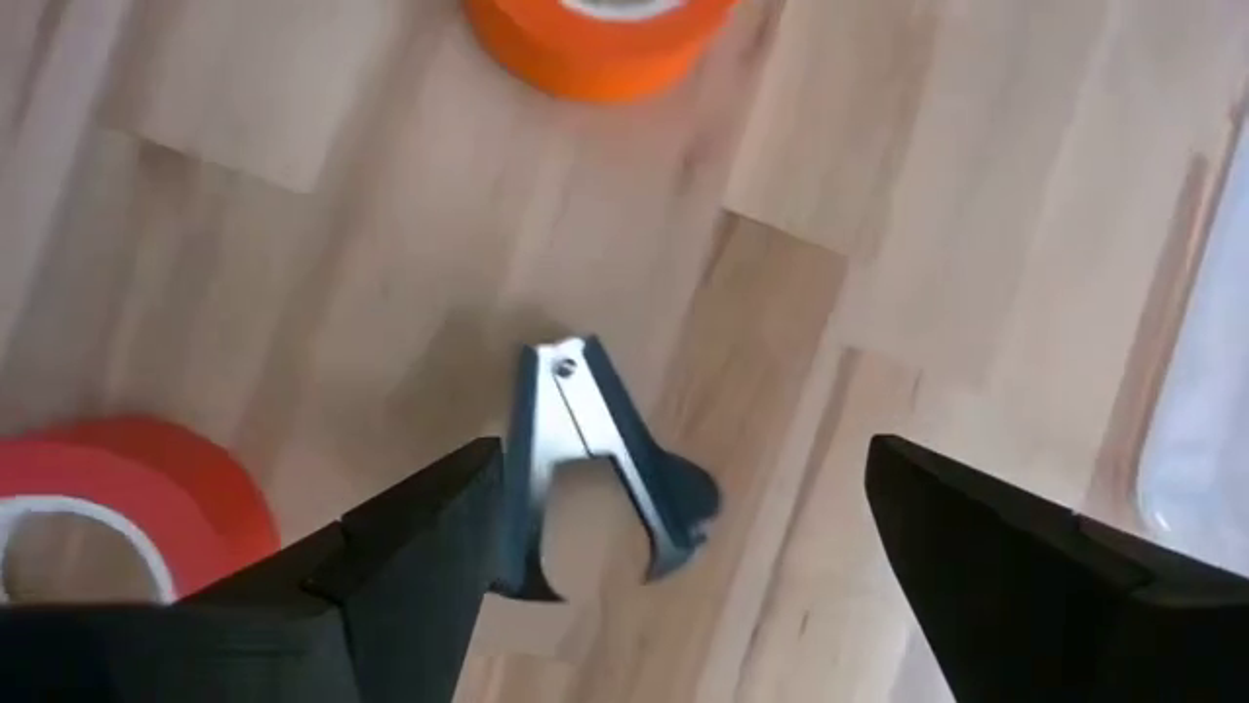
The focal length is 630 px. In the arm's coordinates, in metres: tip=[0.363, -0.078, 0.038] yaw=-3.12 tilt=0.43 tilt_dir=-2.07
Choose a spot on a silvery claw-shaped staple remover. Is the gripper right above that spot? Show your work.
Silvery claw-shaped staple remover: at (570, 416)
Going straight down, the gripper lands at: (652, 440)
Error right in the image ≈ -0.017 m
Error up in the image ≈ 0.004 m
Image right, in the arm's axes = (cos(yaw), sin(yaw)) = (cos(-3.12), sin(-3.12)) = (-1.000, -0.022)
Image up, in the arm's axes = (-sin(yaw), cos(yaw)) = (0.022, -1.000)
Move = error right × image right + error up × image up = -0.017 × (-1.000, -0.022) + 0.004 × (0.022, -1.000) = (0.017, -0.004) m
Target = tip + move = (0.363, -0.078) + (0.017, -0.004) = (0.380, -0.082) m
Length of the move = √(0.017² + (-0.004)²) = 0.017 m
Lined up (within 0.02 m)? 0.017 < 0.02, so yes
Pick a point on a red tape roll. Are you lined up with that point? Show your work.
Red tape roll: at (108, 512)
Going straight down, the gripper lands at: (652, 440)
Error right in the image ≈ -0.100 m
Error up in the image ≈ -0.010 m
Image right, in the arm's axes = (cos(yaw), sin(yaw)) = (cos(-3.12), sin(-3.12)) = (-1.000, -0.022)
Image up, in the arm's axes = (-sin(yaw), cos(yaw)) = (0.022, -1.000)
Move = error right × image right + error up × image up = -0.100 × (-1.000, -0.022) + (-0.010) × (0.022, -1.000) = (0.100, 0.012) m
Target = tip + move = (0.363, -0.078) + (0.100, 0.012) = (0.463, -0.066) m
Length of the move = √(0.100² + 0.012²) = 0.101 m
Lined up (within 0.02 m)? 0.101 ≥ 0.02, so no
